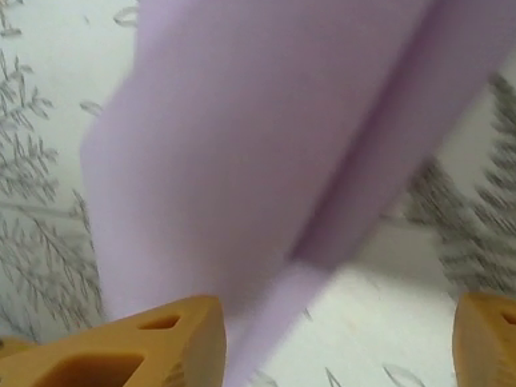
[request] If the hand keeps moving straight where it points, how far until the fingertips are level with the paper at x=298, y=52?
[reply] Approximately 2.4 cm.
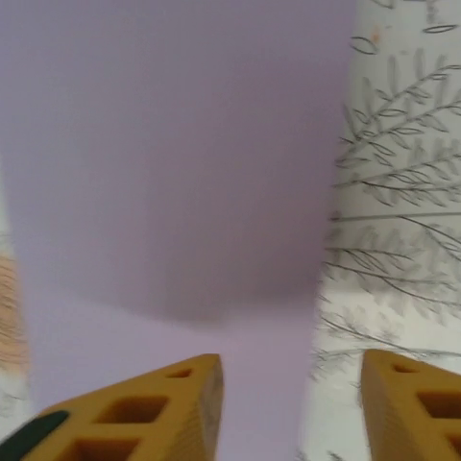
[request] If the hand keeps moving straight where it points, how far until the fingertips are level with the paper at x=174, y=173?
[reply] Approximately 3.6 cm.
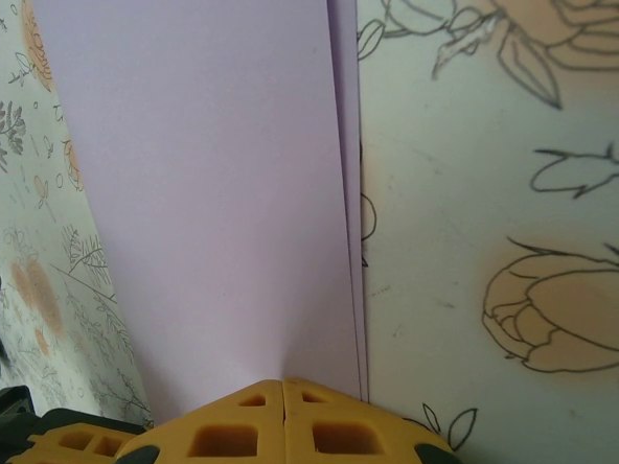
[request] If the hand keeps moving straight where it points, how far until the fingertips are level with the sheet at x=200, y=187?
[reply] Approximately 2.0 cm.
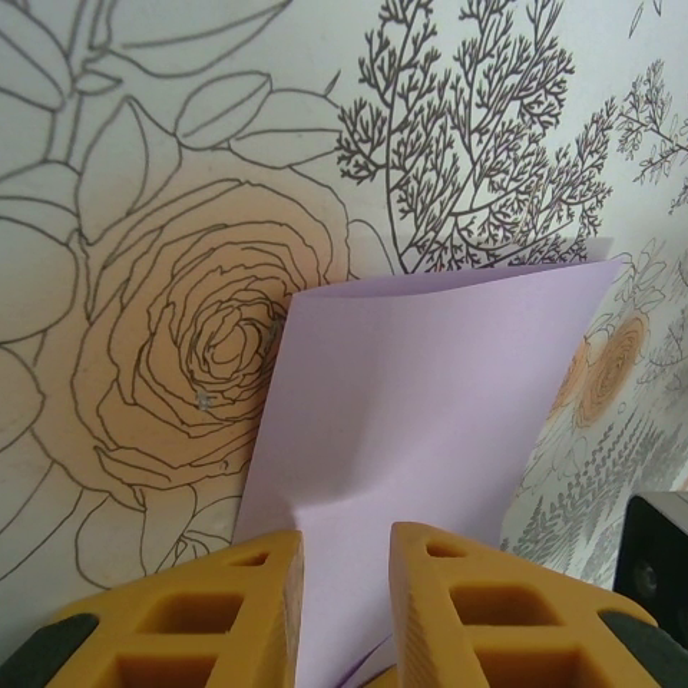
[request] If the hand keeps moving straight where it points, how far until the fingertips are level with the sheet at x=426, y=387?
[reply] Approximately 1.6 cm.
